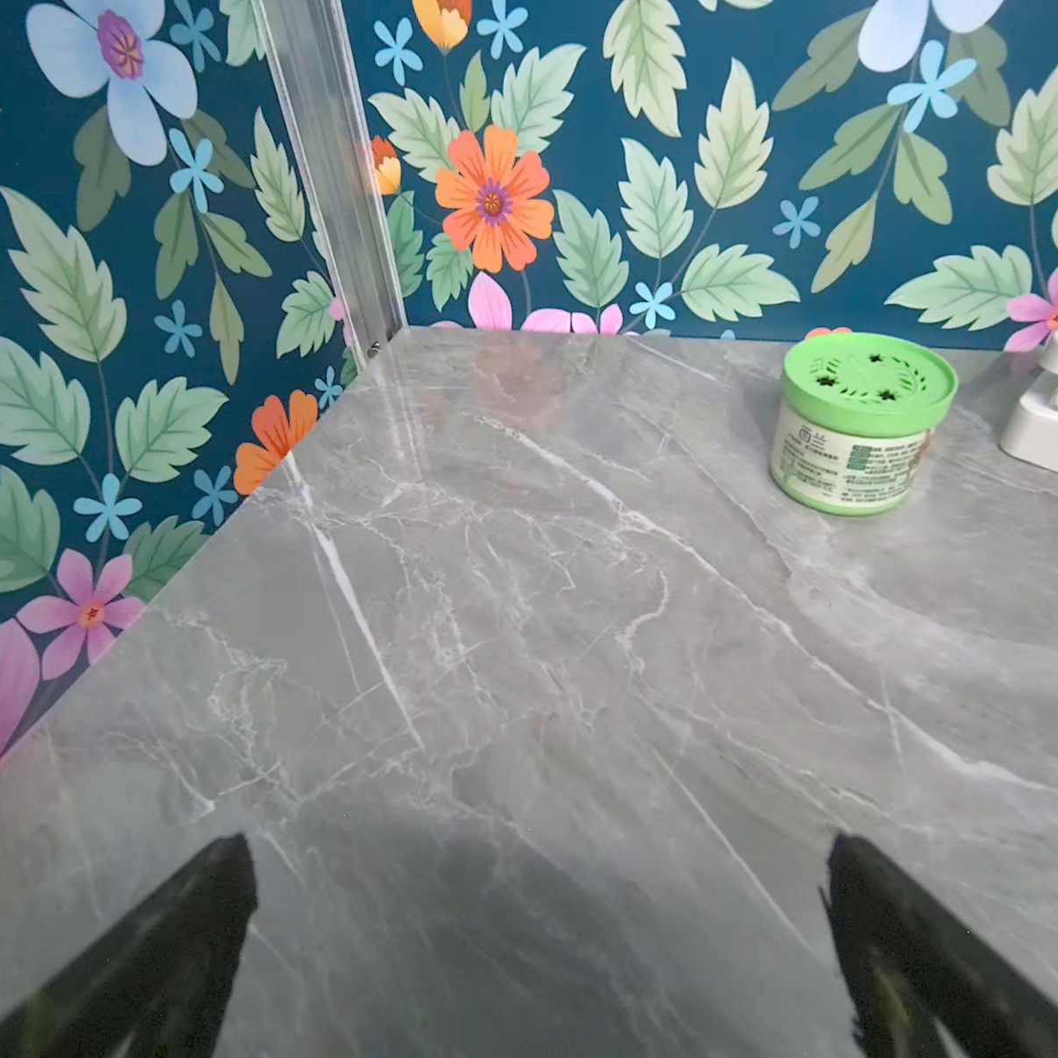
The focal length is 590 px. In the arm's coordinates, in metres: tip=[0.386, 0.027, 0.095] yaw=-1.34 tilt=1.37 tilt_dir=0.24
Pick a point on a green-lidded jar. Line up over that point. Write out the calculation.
Green-lidded jar: pixel (860, 421)
Going straight down, the gripper lands at: (579, 1027)
Offset right in the image ≈ 0.125 m
Offset up in the image ≈ 0.175 m
Image right, in the arm's axes = (cos(yaw), sin(yaw)) = (cos(-1.34), sin(-1.34)) = (0.229, -0.973)
Image up, in the arm's axes = (-sin(yaw), cos(yaw)) = (0.973, 0.229)
Move = offset right × image right + offset up × image up = 0.125 × (0.229, -0.973) + 0.175 × (0.973, 0.229) = (0.199, -0.082) m
Target = tip + move = (0.386, 0.027) + (0.199, -0.082) = (0.585, -0.055) m
Length of the move = √(0.199² + (-0.082)²) = 0.215 m
Lined up already (within 0.02 m)? 0.215 ≥ 0.02, so no
